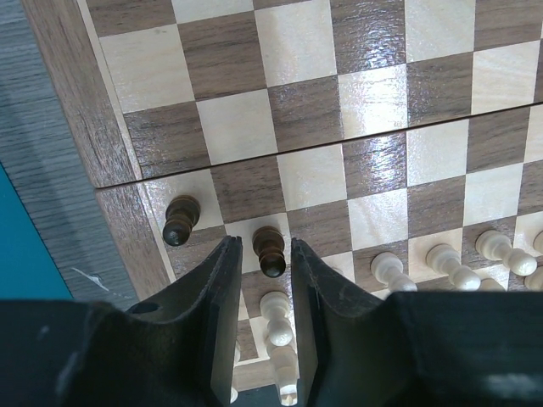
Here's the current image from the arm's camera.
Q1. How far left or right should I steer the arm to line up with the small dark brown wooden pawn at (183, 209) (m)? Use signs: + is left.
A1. 0.035

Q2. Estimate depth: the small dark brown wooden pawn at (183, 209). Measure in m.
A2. 0.145

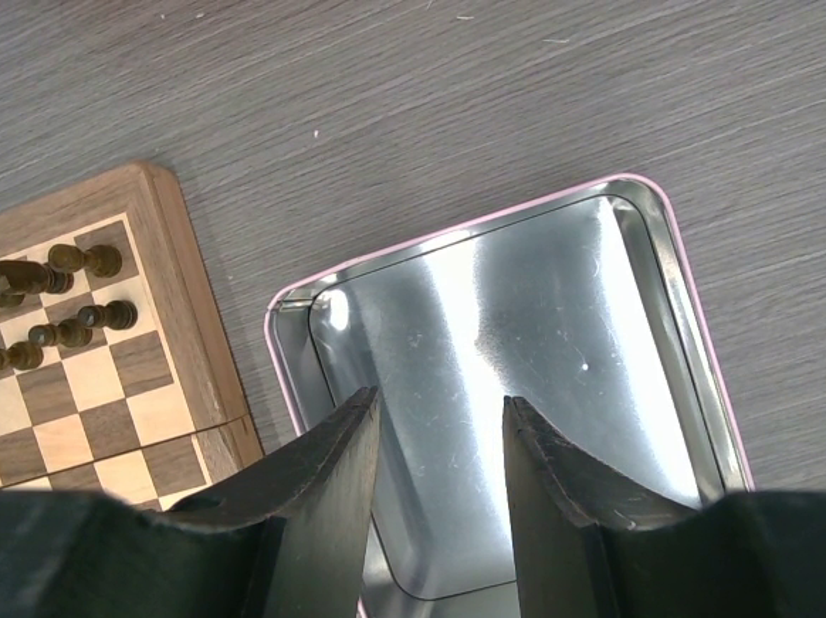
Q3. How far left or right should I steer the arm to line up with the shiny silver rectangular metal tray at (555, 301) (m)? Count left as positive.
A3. -0.056

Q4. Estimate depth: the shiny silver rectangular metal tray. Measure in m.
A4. 0.282

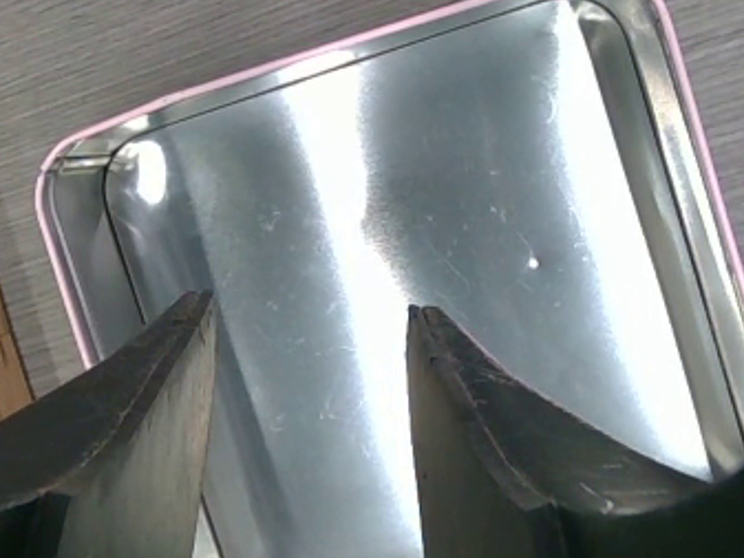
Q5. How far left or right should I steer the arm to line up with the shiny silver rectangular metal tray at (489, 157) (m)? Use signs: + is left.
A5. -0.056

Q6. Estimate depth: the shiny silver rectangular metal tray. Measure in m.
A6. 0.282

